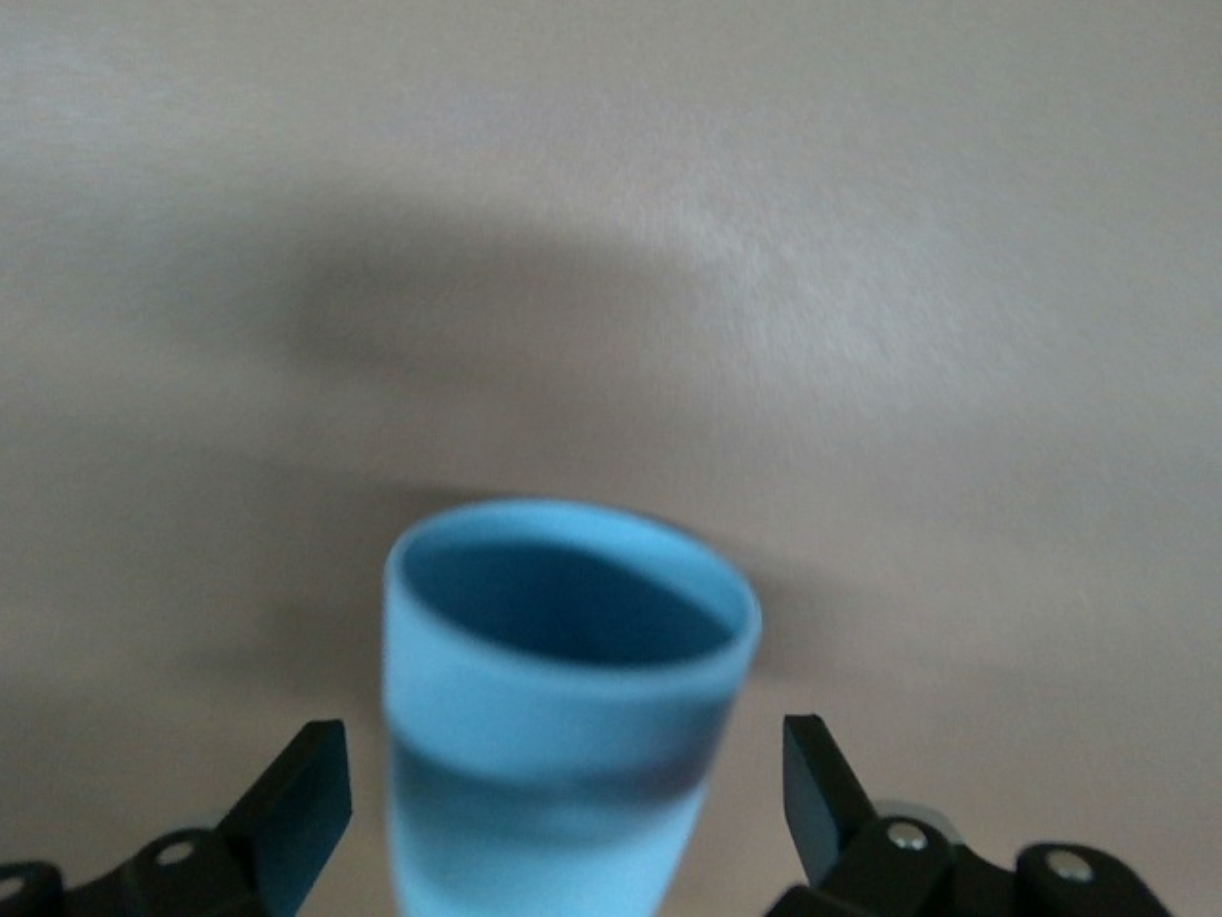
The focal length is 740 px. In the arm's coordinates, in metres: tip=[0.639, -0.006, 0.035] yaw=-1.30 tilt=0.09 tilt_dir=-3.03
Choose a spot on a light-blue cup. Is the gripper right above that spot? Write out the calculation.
Light-blue cup: at (569, 640)
Spot straight below the gripper: (567, 730)
Gap right in the image ~ 0.000 m
Gap up in the image ~ 0.009 m
Image right, in the arm's axes = (cos(yaw), sin(yaw)) = (cos(-1.30), sin(-1.30)) = (0.267, -0.964)
Image up, in the arm's axes = (-sin(yaw), cos(yaw)) = (0.964, 0.267)
Move = gap right * image right + gap up * image up = 0.000 * (0.267, -0.964) + 0.009 * (0.964, 0.267) = (0.009, 0.002) m
New position = tip + move = (0.639, -0.006) + (0.009, 0.002) = (0.648, -0.004) m
Distance to move = sqrt(0.009**2 + 0.002**2) = 0.009 m
Lined up (within 0.02 m)? 0.009 < 0.02, so yes
